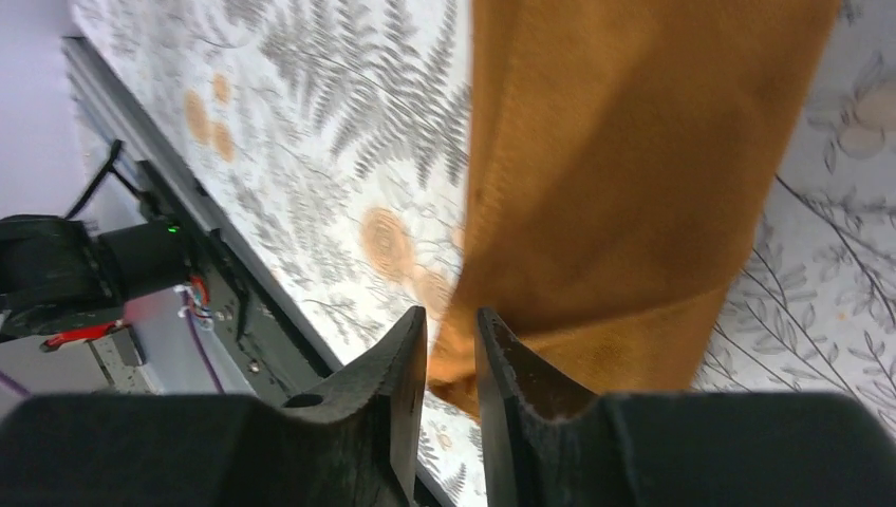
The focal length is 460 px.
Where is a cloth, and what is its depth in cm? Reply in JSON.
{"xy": [639, 94], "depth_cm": 12.9}
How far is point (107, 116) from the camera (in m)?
0.488
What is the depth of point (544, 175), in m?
0.151
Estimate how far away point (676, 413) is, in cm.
3.2
